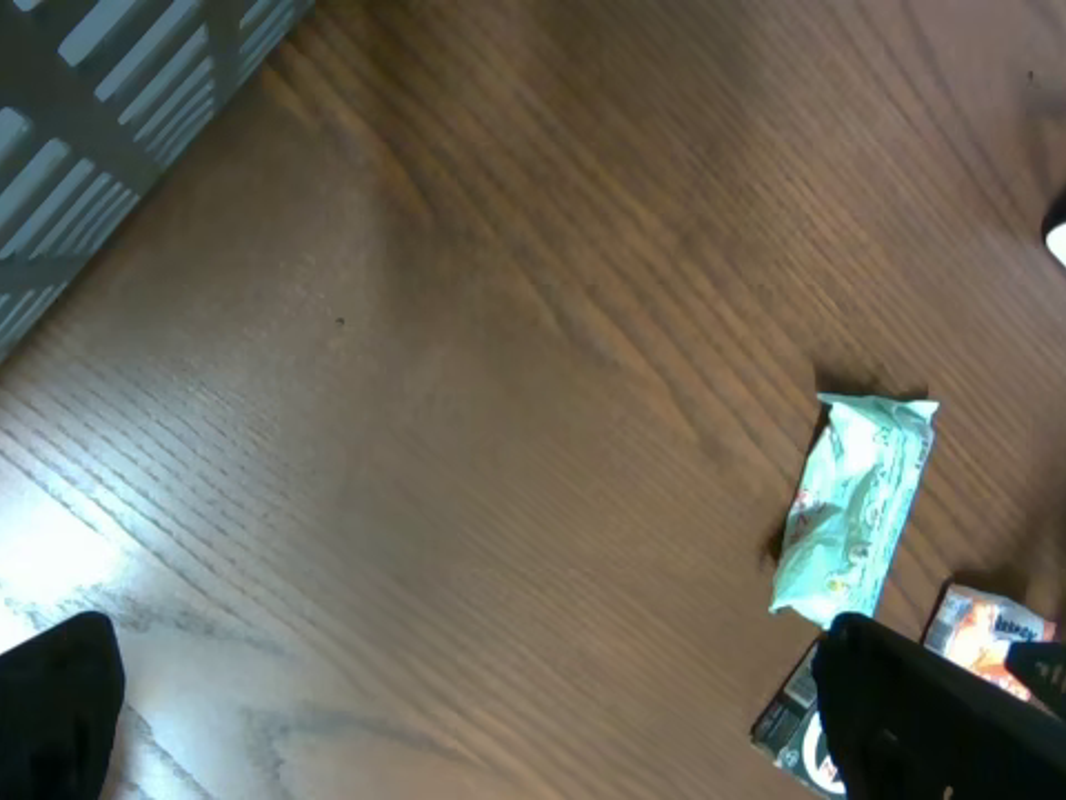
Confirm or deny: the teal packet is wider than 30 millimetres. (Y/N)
Y
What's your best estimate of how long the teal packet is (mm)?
110 millimetres
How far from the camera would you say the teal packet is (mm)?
333 millimetres
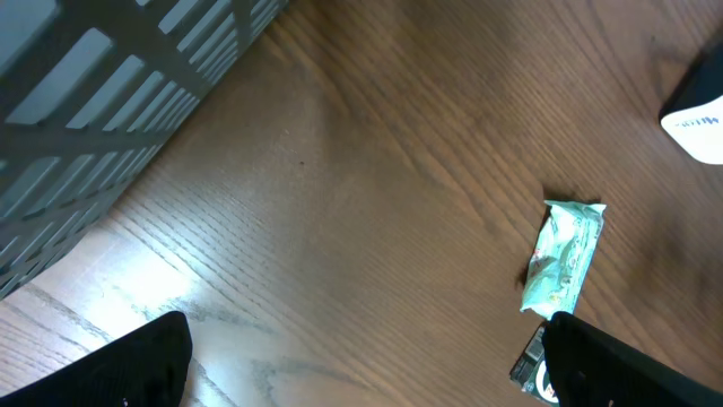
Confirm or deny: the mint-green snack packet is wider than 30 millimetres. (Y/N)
Y
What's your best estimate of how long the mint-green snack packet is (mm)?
111 millimetres
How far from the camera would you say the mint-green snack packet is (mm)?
333 millimetres
